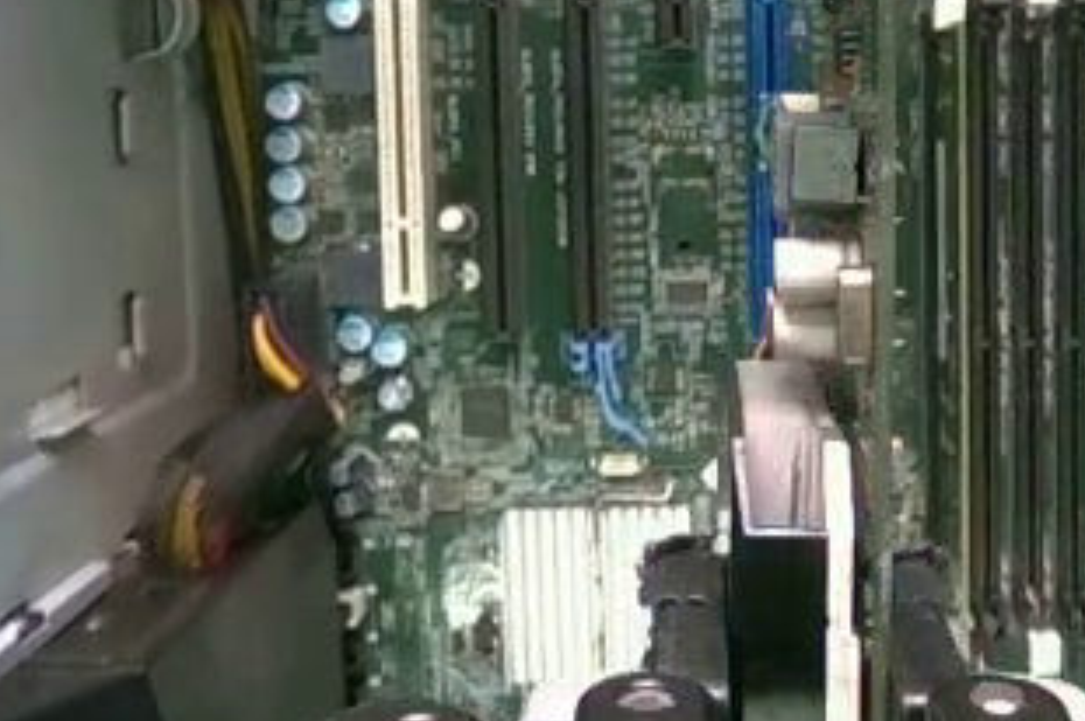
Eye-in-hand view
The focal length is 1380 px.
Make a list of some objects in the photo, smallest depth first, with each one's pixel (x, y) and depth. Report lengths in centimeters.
1. blue cable: [610, 393], 30.6 cm
2. white heat sink: [572, 610], 31.5 cm

